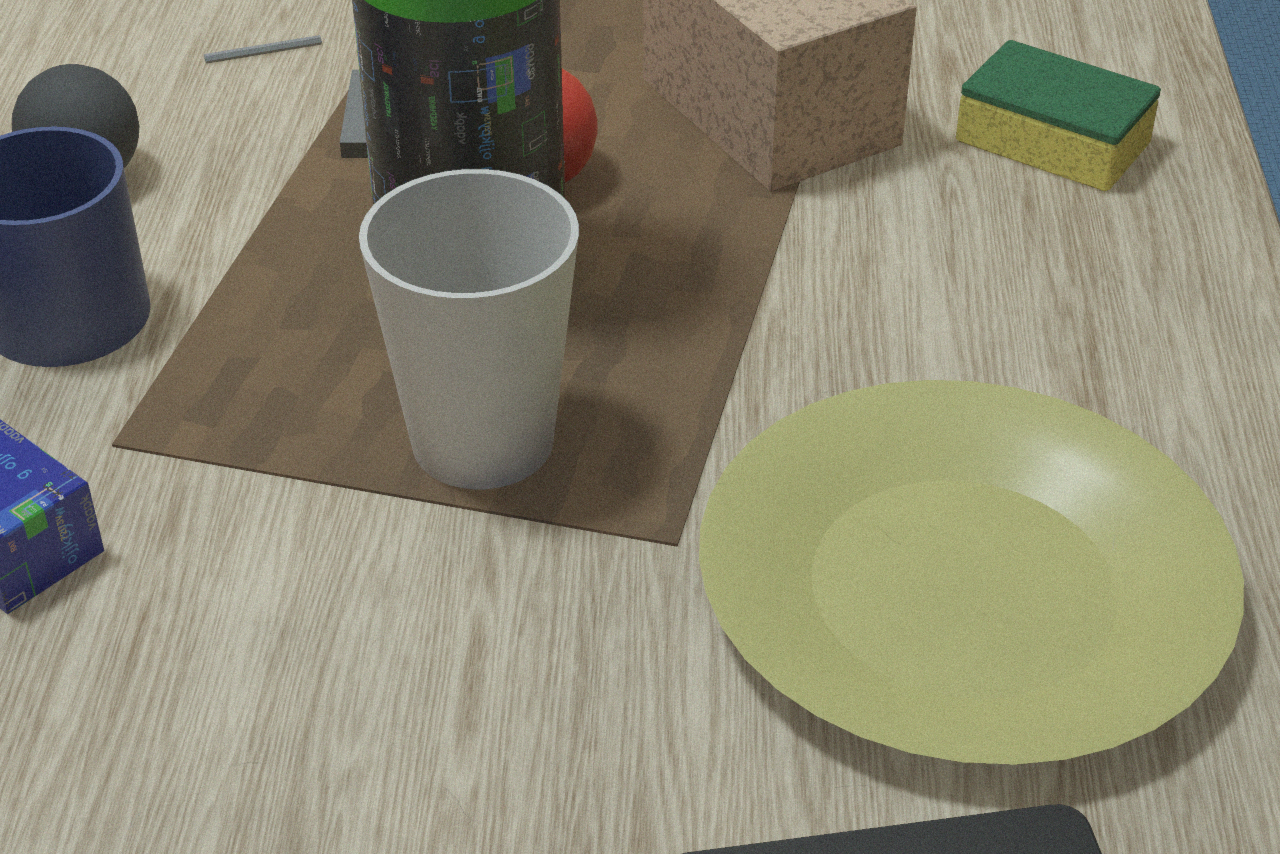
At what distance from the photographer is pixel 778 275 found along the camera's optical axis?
960mm

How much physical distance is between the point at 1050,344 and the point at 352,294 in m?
0.320

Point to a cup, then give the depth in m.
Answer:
(480, 342), 0.783 m

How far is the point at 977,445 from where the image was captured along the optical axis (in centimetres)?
85.5

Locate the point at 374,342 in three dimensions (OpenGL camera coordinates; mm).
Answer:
(-120, 38, -919)

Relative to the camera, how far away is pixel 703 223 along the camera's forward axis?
3.243ft

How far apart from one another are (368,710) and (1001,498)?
27.3 cm

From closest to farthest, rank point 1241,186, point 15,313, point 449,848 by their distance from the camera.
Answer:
point 449,848 → point 15,313 → point 1241,186

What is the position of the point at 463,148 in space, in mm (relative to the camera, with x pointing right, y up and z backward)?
(-75, 118, -868)

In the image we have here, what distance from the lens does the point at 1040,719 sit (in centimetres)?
74.2

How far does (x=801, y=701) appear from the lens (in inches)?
28.92

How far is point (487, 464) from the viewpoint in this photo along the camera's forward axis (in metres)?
0.835

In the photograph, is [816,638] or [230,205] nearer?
[816,638]

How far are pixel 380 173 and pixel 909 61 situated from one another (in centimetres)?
27.8

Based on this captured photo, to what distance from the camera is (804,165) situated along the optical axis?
1010 millimetres

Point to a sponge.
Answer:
(1057,114)

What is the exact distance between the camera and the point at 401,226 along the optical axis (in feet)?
2.703

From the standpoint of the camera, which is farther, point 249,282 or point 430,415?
point 249,282

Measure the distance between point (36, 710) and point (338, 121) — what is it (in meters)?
0.403
